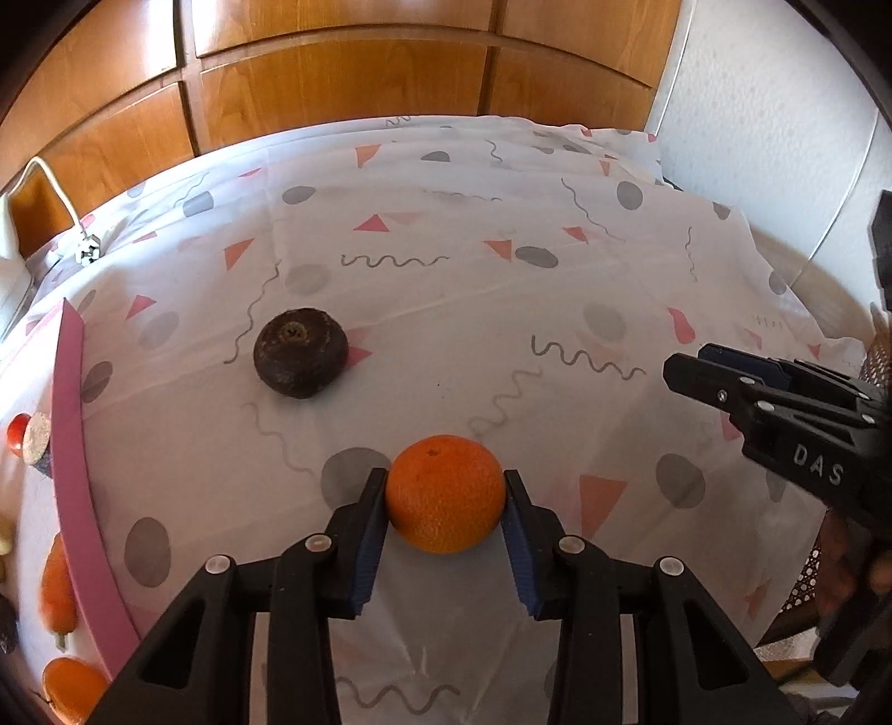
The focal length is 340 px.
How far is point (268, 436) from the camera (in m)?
0.132
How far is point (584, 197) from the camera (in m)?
0.270
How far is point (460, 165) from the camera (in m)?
0.288
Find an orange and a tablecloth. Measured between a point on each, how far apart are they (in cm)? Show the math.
Orange: at (444, 493), depth ≈ 9.5 cm
Tablecloth: at (502, 312), depth ≈ 18.8 cm
Difference across the image ≈ 8.0 cm
Depth difference = 18.8 − 9.5 = 9.3 cm
Distance = √(difference across the image² + depth difference²) = √(8.0² + 9.3²) = 12.3 cm
